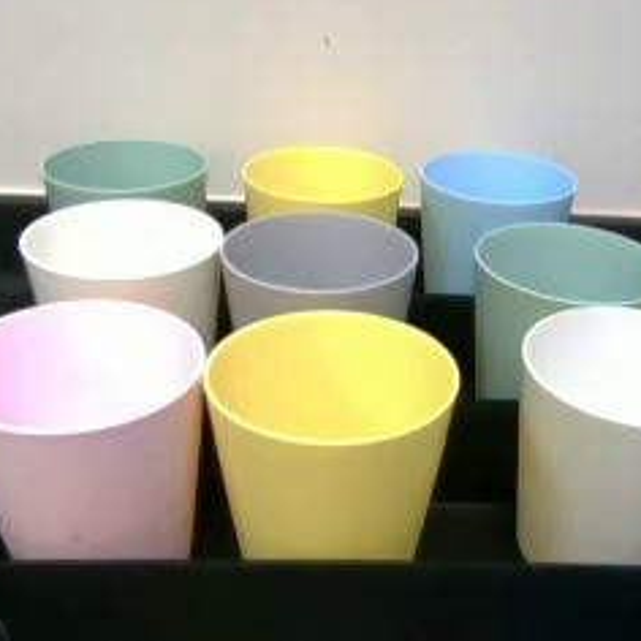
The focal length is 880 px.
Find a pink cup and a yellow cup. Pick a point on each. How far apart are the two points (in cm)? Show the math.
Pink cup: at (69, 381), depth ≈ 28.1 cm
Yellow cup: at (330, 381), depth ≈ 29.3 cm
Offset across the image ≈ 8.3 cm
Depth offset = 29.3 - 28.1 = 1.2 cm
Total distance = √(offset across the image² + depth offset²) = √(8.3² + 1.2²) = 8.4 cm
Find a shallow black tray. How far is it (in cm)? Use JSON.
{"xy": [463, 598], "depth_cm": 26.9}
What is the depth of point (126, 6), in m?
0.429
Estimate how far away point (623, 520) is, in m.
0.270
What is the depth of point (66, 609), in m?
0.264
